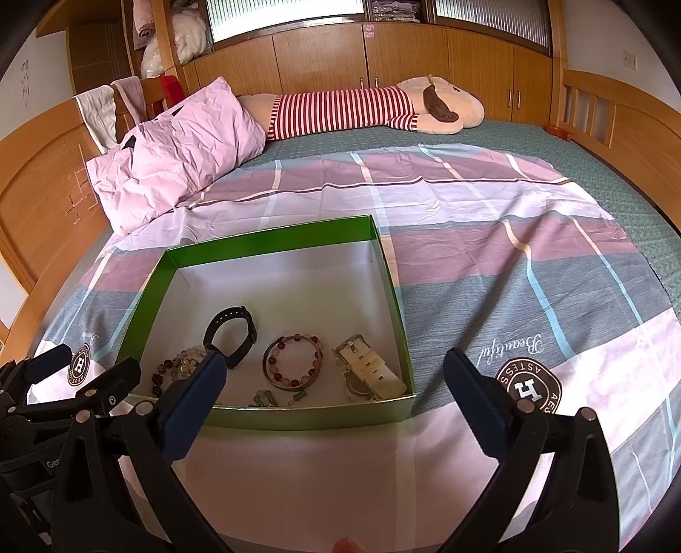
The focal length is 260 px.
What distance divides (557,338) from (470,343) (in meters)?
0.125

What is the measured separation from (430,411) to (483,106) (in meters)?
1.383

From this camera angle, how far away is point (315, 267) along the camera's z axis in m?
0.334

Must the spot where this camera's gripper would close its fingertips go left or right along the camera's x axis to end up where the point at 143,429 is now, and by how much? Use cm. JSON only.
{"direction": "left", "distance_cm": 5.4}

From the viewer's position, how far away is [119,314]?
32.9cm

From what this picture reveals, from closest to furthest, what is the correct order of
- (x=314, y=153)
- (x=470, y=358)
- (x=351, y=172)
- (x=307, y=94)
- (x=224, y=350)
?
(x=470, y=358) < (x=224, y=350) < (x=351, y=172) < (x=314, y=153) < (x=307, y=94)

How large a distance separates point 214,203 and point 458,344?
557mm

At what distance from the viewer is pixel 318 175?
561 millimetres

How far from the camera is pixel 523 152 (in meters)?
0.631

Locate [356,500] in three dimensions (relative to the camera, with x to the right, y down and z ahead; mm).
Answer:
(16, 178, 152)

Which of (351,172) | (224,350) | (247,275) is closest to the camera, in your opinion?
(224,350)

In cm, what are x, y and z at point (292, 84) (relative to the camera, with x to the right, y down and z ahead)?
(-19.4, -85.1, 91.3)

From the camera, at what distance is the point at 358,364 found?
0.181 m

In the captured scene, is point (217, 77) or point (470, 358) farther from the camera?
point (217, 77)

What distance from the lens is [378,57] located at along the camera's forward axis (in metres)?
0.825

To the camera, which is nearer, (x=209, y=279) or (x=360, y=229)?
(x=360, y=229)

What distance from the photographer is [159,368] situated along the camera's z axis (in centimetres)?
24.0

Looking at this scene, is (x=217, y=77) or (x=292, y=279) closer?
(x=292, y=279)

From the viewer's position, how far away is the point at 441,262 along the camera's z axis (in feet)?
1.065

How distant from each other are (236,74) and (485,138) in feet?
3.505

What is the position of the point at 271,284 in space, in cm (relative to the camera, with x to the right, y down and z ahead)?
(-8.4, 0.9, 33.2)

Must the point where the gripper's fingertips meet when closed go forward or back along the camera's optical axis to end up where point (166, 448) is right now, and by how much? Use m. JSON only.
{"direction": "back", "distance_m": 0.079}

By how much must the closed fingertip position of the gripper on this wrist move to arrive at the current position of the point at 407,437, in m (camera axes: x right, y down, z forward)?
(0.058, 0.098, 0.056)

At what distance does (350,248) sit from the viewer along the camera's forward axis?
0.318m

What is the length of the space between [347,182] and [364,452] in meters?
0.482

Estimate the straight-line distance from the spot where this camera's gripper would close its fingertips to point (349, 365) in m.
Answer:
0.063

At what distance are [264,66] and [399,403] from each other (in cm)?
126.8
